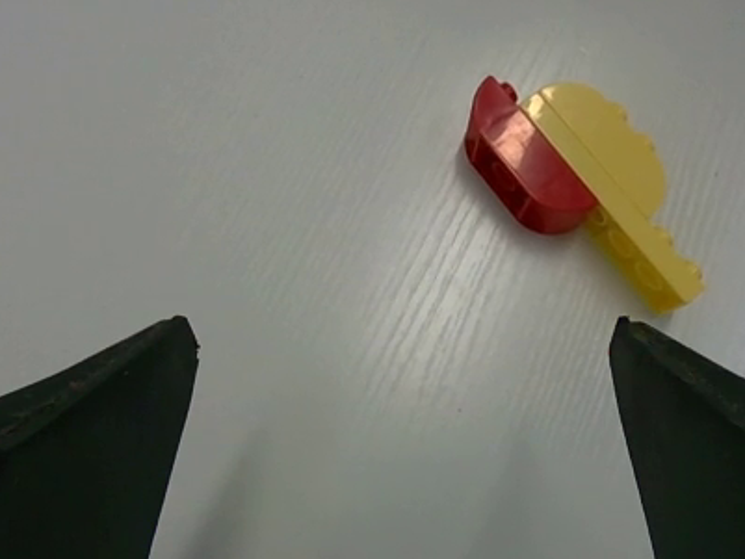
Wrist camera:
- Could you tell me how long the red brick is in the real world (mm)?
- 60 mm
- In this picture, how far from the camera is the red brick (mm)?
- 264 mm
